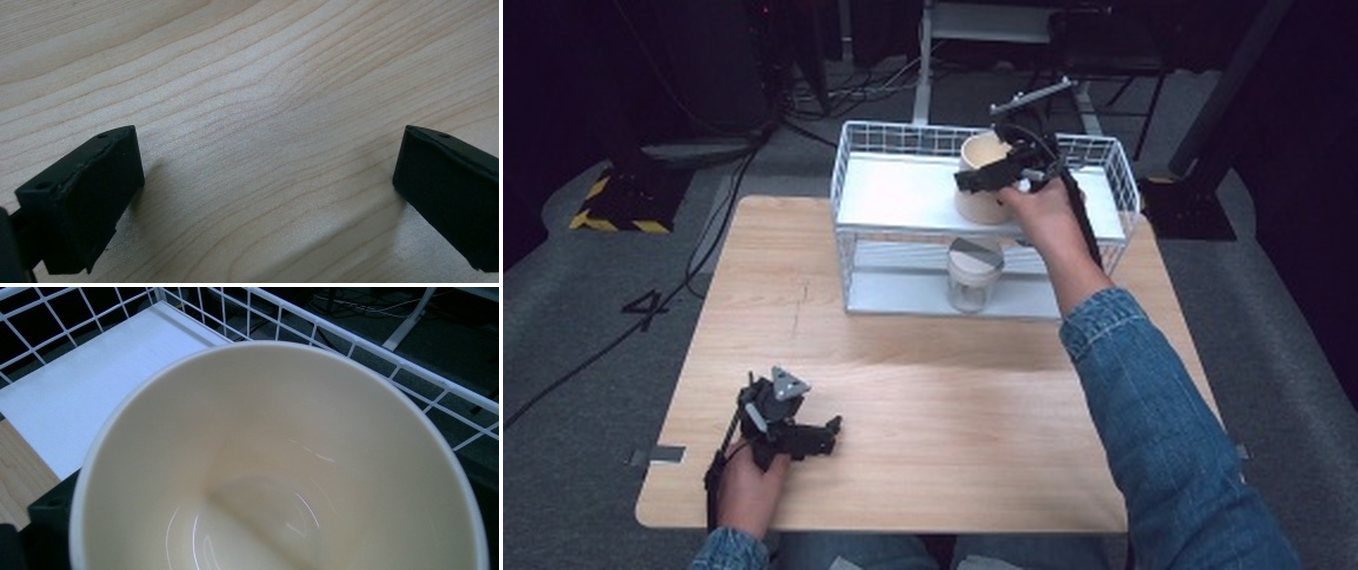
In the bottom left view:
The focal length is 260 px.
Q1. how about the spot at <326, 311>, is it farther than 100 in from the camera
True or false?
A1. False.

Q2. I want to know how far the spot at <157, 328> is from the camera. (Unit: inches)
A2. Roughly 8 in from the viewpoint.

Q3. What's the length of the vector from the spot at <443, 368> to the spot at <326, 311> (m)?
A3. 0.75 m

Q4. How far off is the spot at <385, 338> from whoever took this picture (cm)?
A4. 152 cm, roughly.

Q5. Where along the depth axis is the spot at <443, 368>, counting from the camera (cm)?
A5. It's roughly 140 cm from the lens.

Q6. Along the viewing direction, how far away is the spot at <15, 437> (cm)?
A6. Looks like 38 cm.

